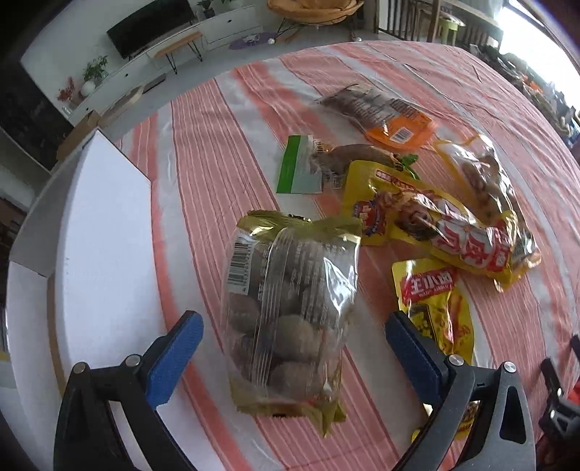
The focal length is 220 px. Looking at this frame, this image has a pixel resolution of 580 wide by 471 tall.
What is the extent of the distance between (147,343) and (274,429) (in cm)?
11.0

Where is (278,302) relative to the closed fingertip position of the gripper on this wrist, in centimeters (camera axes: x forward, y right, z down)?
(-3.0, -0.7, -1.0)

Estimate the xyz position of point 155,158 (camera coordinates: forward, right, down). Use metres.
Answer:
(0.227, -0.175, -0.115)

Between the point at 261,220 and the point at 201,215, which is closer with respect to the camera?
the point at 261,220

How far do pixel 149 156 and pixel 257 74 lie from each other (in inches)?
7.76

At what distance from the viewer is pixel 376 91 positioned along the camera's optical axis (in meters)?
0.19

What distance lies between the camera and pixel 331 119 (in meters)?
0.20

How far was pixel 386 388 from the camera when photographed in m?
0.12

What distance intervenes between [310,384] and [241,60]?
1.99 meters

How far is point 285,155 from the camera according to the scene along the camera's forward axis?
0.19 meters

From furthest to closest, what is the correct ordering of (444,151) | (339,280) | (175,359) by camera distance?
(444,151) → (339,280) → (175,359)

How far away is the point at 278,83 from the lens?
9.47 inches

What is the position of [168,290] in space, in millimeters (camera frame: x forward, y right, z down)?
(167, -107, 36)

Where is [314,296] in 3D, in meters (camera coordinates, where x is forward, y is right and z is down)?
(0.098, 0.009, 0.021)

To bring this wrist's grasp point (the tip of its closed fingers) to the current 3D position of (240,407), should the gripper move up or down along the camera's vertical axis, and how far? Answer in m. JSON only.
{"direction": "down", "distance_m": 0.068}

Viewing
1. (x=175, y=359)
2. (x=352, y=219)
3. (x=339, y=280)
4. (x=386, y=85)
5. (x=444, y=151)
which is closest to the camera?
(x=175, y=359)

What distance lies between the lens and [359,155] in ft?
0.51

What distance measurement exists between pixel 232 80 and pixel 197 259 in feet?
0.93

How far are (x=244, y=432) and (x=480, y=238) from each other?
0.22m

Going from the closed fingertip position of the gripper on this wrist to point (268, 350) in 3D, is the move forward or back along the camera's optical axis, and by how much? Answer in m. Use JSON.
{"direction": "back", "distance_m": 0.034}

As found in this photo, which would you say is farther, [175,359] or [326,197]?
[326,197]

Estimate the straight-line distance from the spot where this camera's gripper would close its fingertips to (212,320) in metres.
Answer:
0.07

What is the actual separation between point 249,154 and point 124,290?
163 mm

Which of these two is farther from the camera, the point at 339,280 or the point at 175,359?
the point at 339,280

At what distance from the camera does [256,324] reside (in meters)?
0.10

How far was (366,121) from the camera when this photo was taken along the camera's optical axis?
0.591 ft

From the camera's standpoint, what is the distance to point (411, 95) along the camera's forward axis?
20.9cm
